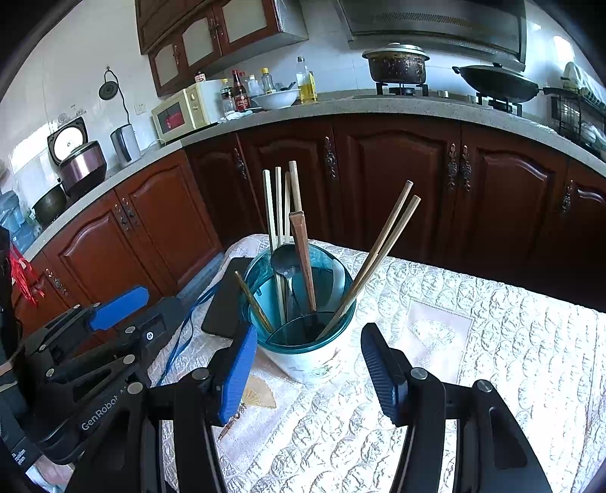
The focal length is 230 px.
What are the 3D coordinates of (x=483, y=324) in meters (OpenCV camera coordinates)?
(0.249, 0.078, 0.251)

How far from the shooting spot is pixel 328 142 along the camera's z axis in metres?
0.684

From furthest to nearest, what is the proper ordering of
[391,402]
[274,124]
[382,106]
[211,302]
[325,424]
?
1. [274,124]
2. [382,106]
3. [211,302]
4. [325,424]
5. [391,402]

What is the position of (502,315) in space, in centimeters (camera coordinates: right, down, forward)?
(28.1, 6.6, 24.0)

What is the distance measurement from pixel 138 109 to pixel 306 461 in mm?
1907

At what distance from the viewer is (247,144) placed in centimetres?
81.7

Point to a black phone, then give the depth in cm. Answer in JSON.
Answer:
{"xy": [227, 300], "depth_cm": 39.2}

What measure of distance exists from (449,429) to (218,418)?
0.891 ft

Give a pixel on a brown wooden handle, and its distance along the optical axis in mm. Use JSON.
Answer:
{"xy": [303, 258], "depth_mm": 182}

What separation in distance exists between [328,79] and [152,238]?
3.993 feet

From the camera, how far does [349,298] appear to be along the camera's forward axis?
0.207 metres

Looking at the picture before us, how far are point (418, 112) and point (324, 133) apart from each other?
1.026 feet

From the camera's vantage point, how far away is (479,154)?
0.471 m

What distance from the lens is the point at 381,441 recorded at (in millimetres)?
200

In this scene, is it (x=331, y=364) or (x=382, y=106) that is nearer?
(x=331, y=364)

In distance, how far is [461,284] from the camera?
0.281 metres

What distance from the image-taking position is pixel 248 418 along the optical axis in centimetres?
24.6

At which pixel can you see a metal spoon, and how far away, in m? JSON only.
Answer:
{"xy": [284, 264], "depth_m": 0.253}

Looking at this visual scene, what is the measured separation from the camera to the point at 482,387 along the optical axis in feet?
0.202

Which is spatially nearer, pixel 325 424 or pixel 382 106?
pixel 325 424
